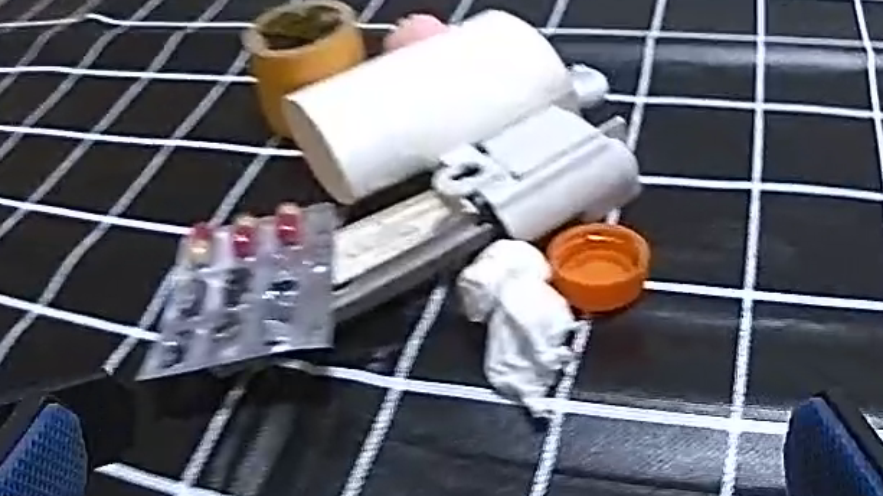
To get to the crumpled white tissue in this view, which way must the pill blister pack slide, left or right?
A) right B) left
A) right
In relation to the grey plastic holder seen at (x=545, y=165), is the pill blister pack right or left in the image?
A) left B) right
A) left
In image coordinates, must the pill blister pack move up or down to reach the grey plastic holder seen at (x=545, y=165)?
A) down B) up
B) up
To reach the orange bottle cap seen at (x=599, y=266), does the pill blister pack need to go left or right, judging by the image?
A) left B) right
B) right
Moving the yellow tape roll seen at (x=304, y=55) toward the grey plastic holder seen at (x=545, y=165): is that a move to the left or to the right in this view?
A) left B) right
B) right
